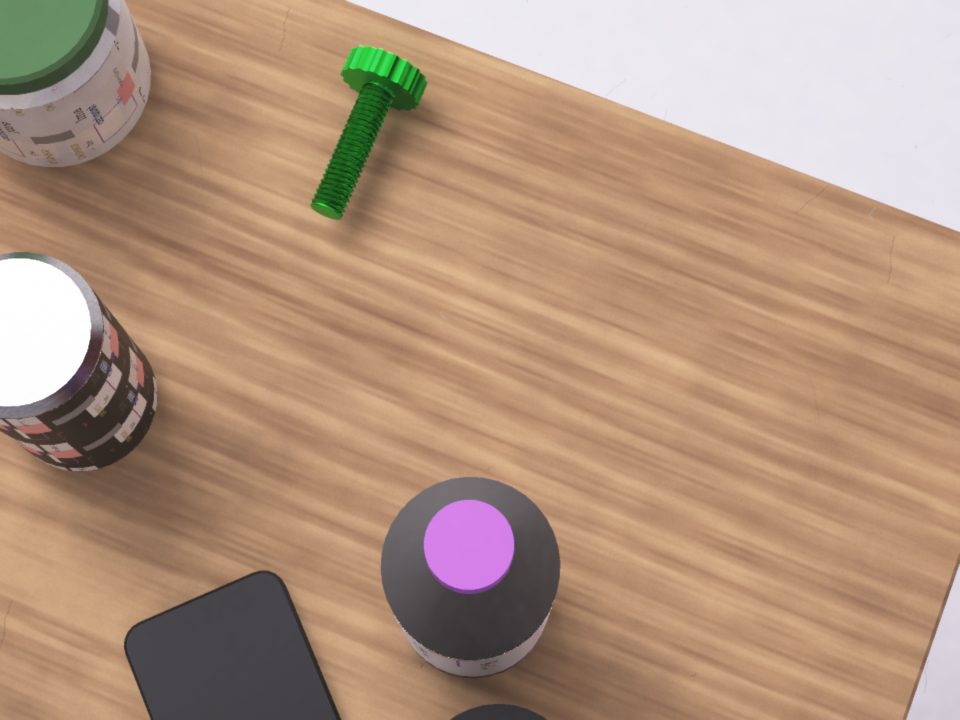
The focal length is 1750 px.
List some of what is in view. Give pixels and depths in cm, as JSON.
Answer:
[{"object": "bolt", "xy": [374, 100], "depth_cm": 79.1}]

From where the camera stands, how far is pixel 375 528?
770mm

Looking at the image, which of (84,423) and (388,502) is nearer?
(84,423)

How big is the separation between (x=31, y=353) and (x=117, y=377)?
0.150 ft

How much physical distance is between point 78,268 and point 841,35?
102.6 cm

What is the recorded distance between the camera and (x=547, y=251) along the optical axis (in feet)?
2.624

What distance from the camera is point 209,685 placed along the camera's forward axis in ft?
2.446

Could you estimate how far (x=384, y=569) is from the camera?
633 mm

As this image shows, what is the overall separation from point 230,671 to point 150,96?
27.1 cm

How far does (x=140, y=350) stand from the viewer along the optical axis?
2.522 feet

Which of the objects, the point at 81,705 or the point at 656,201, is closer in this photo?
the point at 81,705

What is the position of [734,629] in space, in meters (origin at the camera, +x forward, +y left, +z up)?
(0.759, -0.110, -0.117)

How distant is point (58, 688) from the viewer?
2.473ft

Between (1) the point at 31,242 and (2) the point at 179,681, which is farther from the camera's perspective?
(1) the point at 31,242

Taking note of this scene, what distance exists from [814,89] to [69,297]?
109.3 centimetres

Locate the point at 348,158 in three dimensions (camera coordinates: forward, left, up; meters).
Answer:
(0.784, 0.059, 0.090)

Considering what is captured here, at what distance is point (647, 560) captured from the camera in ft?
2.513

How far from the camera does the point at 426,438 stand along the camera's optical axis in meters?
0.779
